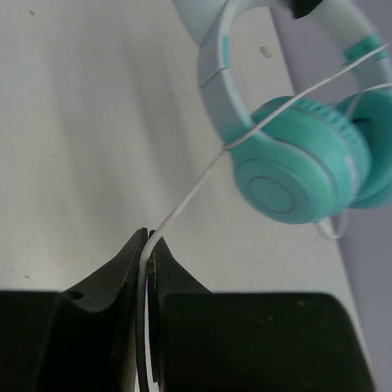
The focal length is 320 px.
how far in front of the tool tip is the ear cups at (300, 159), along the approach 6.9 centimetres or so.
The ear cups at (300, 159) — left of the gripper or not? No.
